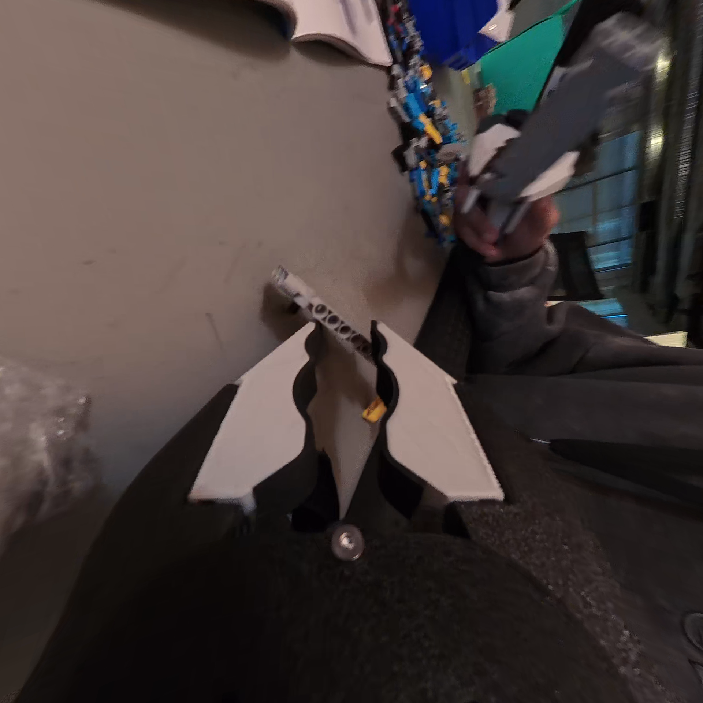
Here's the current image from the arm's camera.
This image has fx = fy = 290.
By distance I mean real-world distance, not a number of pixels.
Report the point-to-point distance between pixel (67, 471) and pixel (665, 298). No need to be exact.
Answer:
about 698 cm
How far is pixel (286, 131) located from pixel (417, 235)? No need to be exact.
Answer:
about 20 cm
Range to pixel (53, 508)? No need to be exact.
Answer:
about 6 cm
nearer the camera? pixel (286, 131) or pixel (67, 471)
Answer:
pixel (67, 471)
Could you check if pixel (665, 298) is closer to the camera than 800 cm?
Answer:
yes
